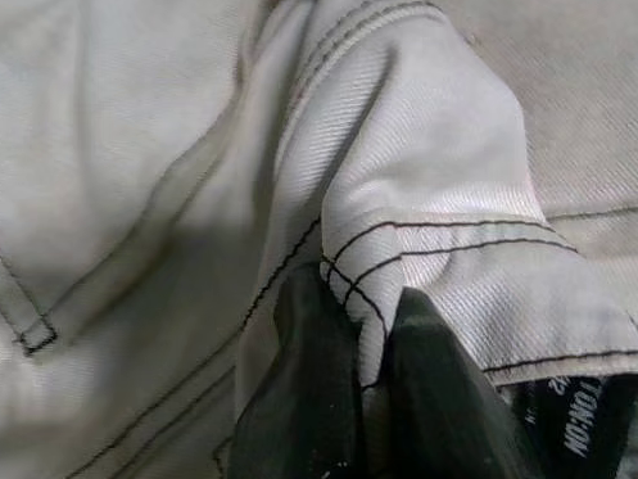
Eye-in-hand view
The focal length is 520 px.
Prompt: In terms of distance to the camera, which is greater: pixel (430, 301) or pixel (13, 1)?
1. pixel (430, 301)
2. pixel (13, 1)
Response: 2. pixel (13, 1)

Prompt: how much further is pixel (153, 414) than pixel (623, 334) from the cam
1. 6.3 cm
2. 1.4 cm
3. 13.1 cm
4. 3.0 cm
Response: 4. 3.0 cm

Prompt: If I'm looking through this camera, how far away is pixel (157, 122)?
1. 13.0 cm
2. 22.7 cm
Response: 1. 13.0 cm

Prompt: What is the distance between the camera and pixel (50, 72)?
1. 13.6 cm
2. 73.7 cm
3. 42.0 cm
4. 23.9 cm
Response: 1. 13.6 cm

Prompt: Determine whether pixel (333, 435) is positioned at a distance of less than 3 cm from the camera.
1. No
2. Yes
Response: 1. No

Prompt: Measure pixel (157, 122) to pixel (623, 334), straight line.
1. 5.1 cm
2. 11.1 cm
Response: 2. 11.1 cm

